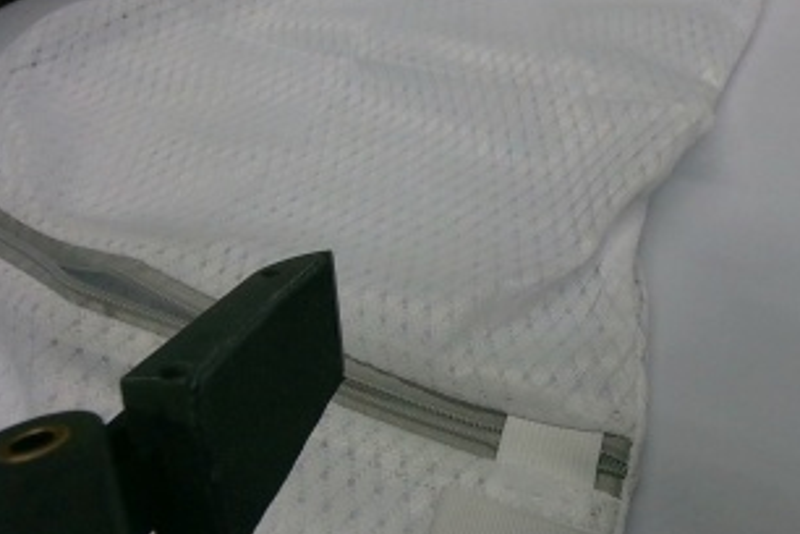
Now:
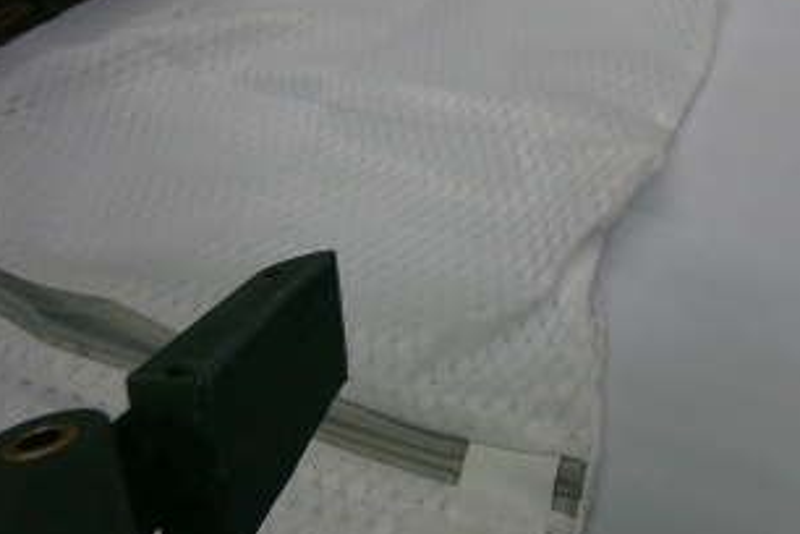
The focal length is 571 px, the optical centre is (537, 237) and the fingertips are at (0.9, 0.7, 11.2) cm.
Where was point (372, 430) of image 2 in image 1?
[406, 400]
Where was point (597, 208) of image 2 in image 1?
[642, 171]
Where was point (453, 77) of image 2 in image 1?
[487, 31]
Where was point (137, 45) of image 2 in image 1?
out of view
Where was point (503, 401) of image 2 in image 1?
[543, 374]
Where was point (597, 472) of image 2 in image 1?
[642, 450]
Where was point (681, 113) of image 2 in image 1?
[729, 72]
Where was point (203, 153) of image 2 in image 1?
[228, 109]
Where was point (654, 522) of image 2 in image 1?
[702, 504]
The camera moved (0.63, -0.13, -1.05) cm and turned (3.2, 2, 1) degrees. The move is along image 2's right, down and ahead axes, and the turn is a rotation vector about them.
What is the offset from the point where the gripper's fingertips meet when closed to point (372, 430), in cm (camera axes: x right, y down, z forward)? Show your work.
Same point in image 1: (406, 400)
Lens distortion: small
Corrected for the turn = (406, 400) rotated by (-3.2, -2, -1) degrees = (386, 439)
Shift in x = 386 - 372 = 14 px
Pixels from centre = 386 - 537 = -151 px
Depth = (focal length · move right - pixels from centre · move ahead) / shift = (571 · 0.63 - (-151) · (-1.05)) / 14 = (359.73 - 158.55) / 14 = 201.18 / 14 = 14.4 cm
Right of the camera = (x - centre x) · depth / focal length = (372 - 537) · 14.4 / 571 = -4.2 cm
Down from the camera = (y - centre y) · depth / focal length = (430 - 237) · 14.4 / 571 = 4.9 cm
Offset = (right, down, depth) - fingertips = (-4.2, 4.9, 14.4) - (0.9, 0.7, 11.2) = (-5.1, 4.2, 3.2) cm
Between the fingers? no
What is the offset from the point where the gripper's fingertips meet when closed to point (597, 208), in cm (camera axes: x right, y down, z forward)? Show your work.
Same point in image 1: (642, 171)
Lens distortion: small
Corrected for the turn = (642, 171) rotated by (-3.2, -2, -1) degrees = (620, 202)
Shift in x = 620 - 597 = 23 px
Pixels from centre = 620 - 537 = 83 px
Depth = (focal length · move right - pixels from centre · move ahead) / shift = (571 · 0.63 - 83 · (-1.05)) / 23 = (359.73 - (-87.15)) / 23 = 446.88 / 23 = 19.4 cm
Right of the camera = (x - centre x) · depth / focal length = (597 - 537) · 19.4 / 571 = 2.0 cm
Down from the camera = (y - centre y) · depth / focal length = (208 - 237) · 19.4 / 571 = -1.0 cm
Offset = (right, down, depth) - fingertips = (2.0, -1.0, 19.4) - (0.9, 0.7, 11.2) = (1.1, -1.7, 8.2) cm
Between the fingers? no
